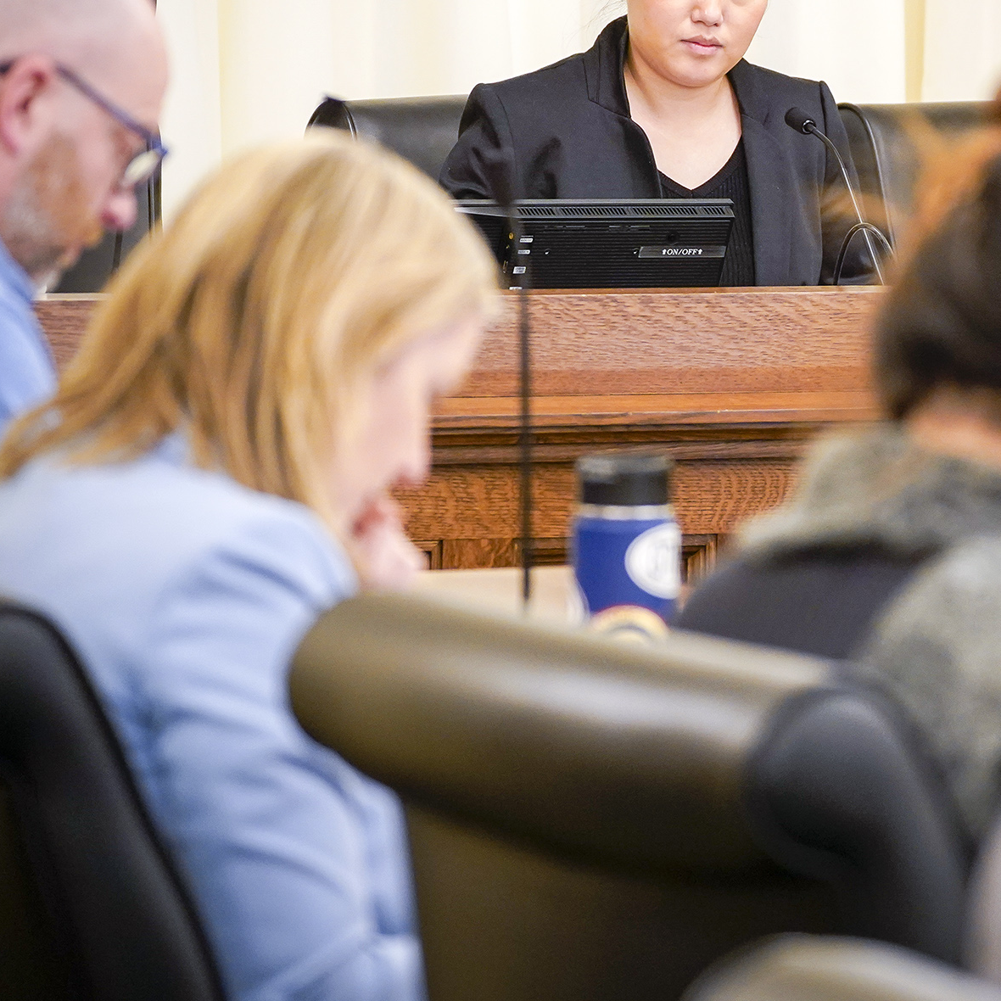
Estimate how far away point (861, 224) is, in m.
7.553
